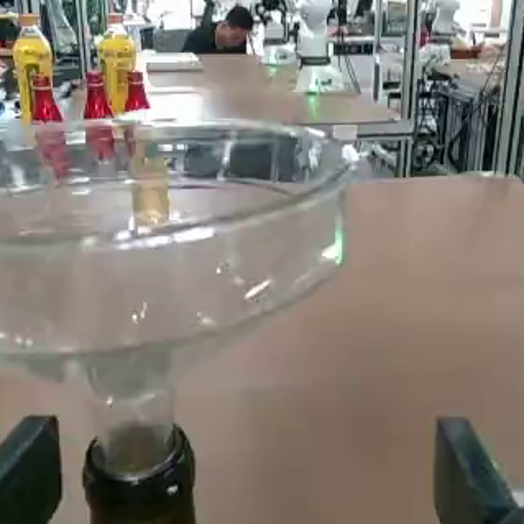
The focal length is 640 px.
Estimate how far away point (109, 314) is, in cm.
11.6
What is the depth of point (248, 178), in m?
0.205
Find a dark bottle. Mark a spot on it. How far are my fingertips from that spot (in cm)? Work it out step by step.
Where the fingertips would meet: at (251, 426), depth ~ 15.6 cm
Dark bottle: at (143, 521), depth ~ 16.2 cm
Ahead = object depth - fingertip depth = 16.2 - 15.6 = 0.6 cm
Right of the fingertips ~ -2.8 cm
Down from the fingertips ~ 2.7 cm
Distance = sqrt(ahead**2 + right**2 + down**2) = sqrt(0.6**2 + (-2.8)**2 + 2.7**2) = 3.9 cm
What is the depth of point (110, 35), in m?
1.101
